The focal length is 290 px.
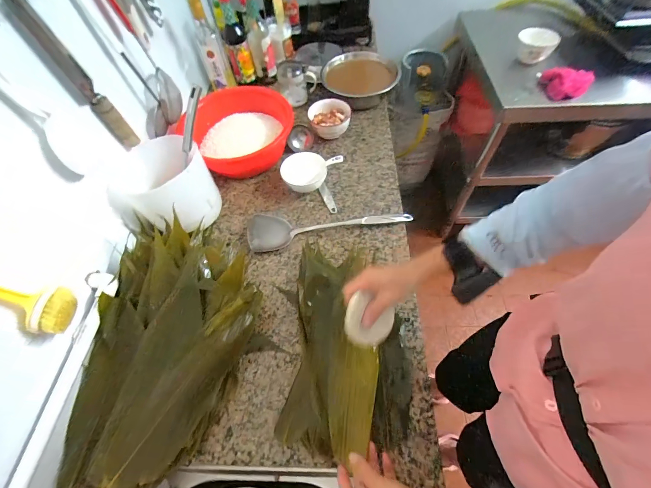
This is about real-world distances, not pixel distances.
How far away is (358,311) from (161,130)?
0.623 m

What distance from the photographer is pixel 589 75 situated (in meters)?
0.816

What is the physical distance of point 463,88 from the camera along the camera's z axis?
4.110ft

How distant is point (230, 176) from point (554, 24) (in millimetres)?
1403

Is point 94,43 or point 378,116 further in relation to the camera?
point 378,116

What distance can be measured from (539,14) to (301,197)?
127.6cm

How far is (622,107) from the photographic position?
0.850 metres

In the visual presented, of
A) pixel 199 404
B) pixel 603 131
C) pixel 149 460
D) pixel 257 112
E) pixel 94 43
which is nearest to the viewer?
pixel 149 460

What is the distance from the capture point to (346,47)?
1.015 metres

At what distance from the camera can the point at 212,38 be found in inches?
30.55

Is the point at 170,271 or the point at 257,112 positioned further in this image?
the point at 257,112

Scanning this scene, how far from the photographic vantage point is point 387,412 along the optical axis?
462mm

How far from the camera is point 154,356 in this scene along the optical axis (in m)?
0.480

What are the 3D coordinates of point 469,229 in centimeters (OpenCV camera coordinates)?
(20.5, -2.1, 40.9)

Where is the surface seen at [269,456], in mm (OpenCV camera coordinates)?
(-86, 324, 438)

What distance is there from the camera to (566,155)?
106.9cm

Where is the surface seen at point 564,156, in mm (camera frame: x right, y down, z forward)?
(898, -327, 1075)

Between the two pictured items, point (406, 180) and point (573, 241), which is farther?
point (406, 180)

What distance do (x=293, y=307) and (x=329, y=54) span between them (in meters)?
0.912

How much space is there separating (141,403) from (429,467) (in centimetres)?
45.0

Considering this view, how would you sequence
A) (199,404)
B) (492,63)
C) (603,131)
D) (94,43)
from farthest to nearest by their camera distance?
(492,63) > (603,131) > (94,43) > (199,404)

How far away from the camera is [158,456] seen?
16.07 inches

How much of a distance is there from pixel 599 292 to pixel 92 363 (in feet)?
2.228
